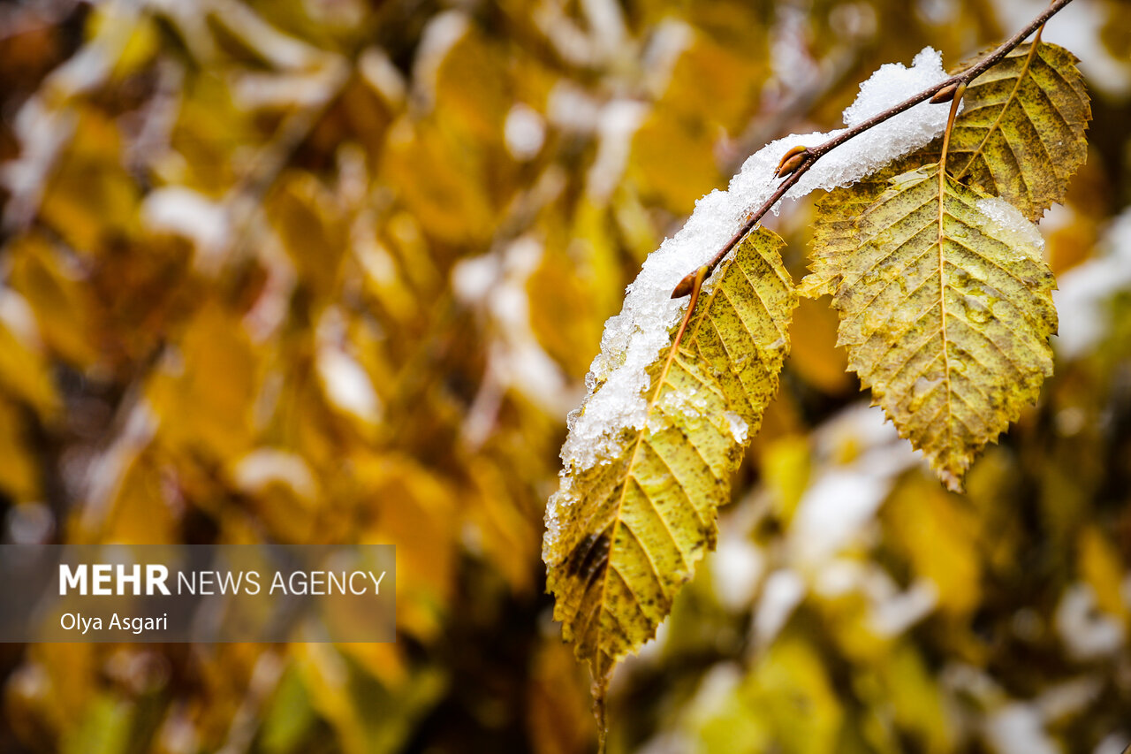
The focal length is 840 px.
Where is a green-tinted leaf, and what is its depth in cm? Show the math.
Pixel: (671, 464)
Opposite edges: (577, 654), (780, 240)
Span in pixels = √((780 - 577)² + (654 - 240)²) = 461 px
Real span ≈ 7.0 cm
Depth = focal length · real span / span in pixels = 840 · 7.0 / 461 = 12.8 cm
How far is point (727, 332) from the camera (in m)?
0.129
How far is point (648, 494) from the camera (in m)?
0.127
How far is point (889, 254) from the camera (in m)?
0.127
